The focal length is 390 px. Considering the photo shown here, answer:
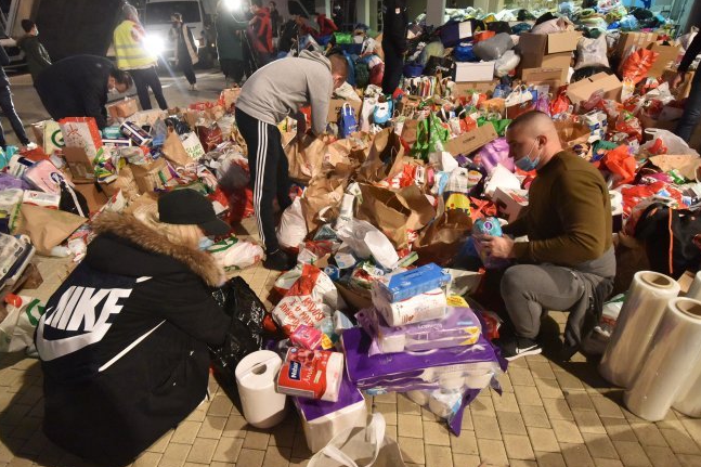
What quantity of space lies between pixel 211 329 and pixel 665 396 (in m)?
2.42

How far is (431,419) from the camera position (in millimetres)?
2232

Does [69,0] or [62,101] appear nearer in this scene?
[62,101]

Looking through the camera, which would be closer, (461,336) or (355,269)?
(461,336)

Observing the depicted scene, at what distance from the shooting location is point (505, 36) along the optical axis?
770 cm

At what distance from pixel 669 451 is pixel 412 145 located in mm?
3635

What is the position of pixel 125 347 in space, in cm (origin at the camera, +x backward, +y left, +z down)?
(-179, 108, 54)

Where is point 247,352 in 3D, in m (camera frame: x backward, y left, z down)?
(-2.30, 0.62, 0.71)

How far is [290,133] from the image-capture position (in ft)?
16.6

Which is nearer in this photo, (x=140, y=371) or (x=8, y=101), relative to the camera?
(x=140, y=371)

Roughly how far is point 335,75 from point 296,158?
1.32 m

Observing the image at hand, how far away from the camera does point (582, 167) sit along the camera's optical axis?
2.18 meters

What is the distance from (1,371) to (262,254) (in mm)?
2085

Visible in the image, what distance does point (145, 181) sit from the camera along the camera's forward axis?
14.5ft

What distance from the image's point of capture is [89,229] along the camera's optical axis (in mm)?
4016

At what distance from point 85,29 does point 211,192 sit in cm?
1744

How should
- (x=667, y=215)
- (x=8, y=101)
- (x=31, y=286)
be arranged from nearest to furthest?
1. (x=667, y=215)
2. (x=31, y=286)
3. (x=8, y=101)

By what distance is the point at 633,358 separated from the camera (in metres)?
2.26

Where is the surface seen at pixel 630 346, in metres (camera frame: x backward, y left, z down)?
(-2.26, -1.53, 0.62)

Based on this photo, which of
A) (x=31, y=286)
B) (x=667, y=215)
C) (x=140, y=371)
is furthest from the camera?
(x=31, y=286)

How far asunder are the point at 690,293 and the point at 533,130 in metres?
1.24

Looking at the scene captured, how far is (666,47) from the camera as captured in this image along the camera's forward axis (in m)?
7.43

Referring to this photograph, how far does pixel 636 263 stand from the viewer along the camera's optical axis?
9.56 ft
